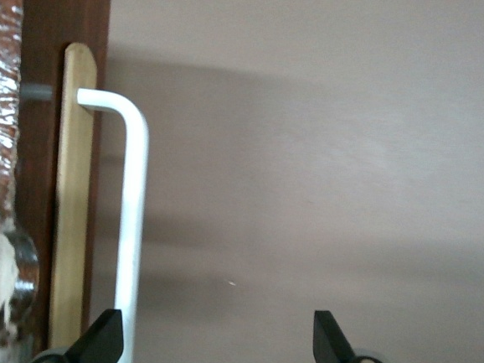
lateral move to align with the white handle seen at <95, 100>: 5.1 cm left
